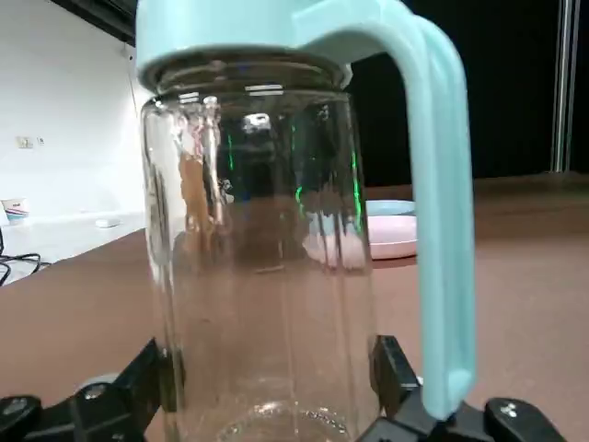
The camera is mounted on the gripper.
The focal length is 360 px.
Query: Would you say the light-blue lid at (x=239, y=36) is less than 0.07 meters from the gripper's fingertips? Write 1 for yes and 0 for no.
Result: 0
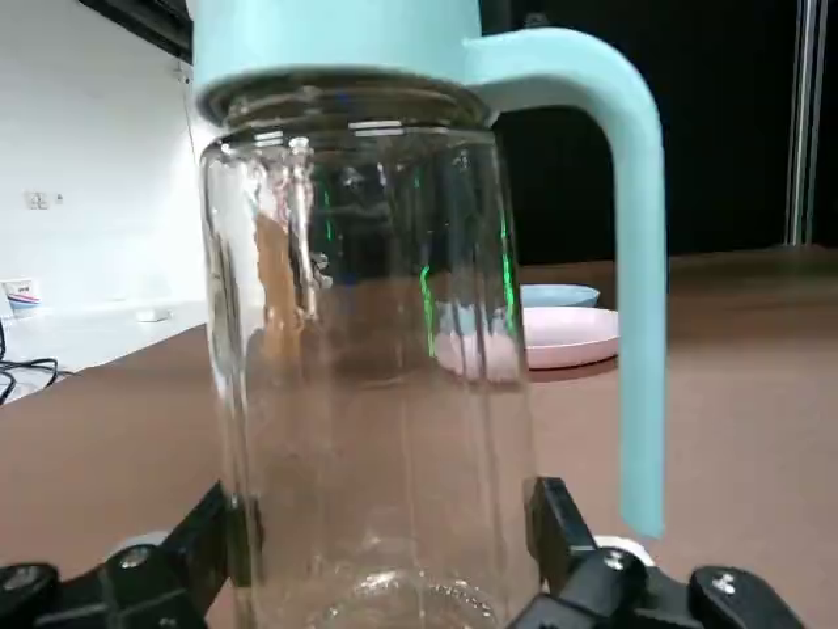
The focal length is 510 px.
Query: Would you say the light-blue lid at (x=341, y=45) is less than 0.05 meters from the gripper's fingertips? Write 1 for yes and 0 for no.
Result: 0
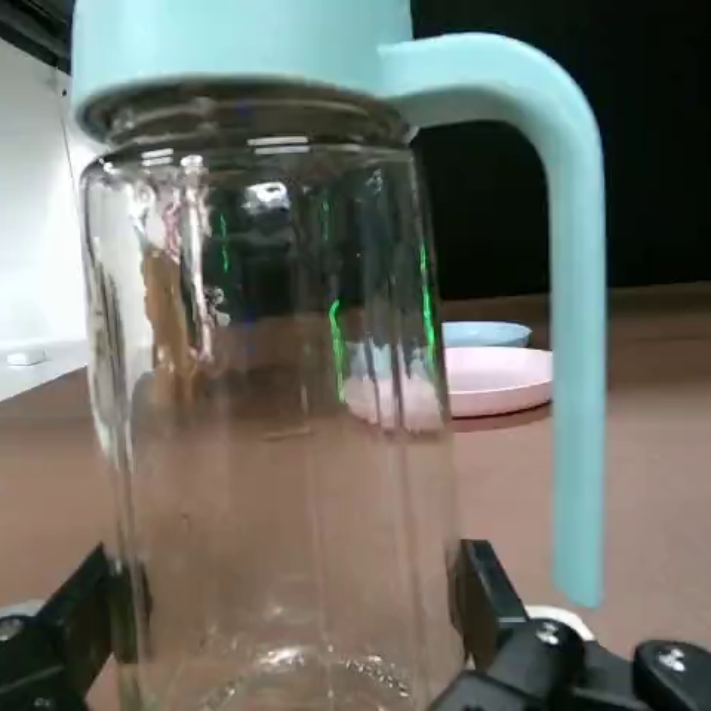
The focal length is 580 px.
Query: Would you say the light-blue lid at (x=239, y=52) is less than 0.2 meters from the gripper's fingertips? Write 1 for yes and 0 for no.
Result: 1
